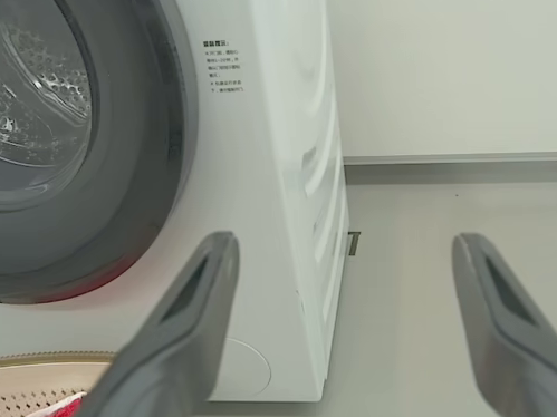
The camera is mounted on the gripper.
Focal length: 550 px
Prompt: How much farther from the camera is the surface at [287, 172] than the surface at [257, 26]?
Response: It's 7.4 cm farther away.

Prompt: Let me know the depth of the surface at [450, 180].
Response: Looks like 121.2 cm.

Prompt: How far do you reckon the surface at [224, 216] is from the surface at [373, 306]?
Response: Around 39.3 cm.

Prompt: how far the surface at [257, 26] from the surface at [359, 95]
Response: They're about 64.6 cm apart.

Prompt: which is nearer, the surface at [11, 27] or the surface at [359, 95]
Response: The surface at [11, 27] sits closer.

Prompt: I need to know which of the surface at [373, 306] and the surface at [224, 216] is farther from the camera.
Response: The surface at [373, 306].

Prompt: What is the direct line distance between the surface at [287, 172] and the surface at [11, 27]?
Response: Looks like 27.1 cm.

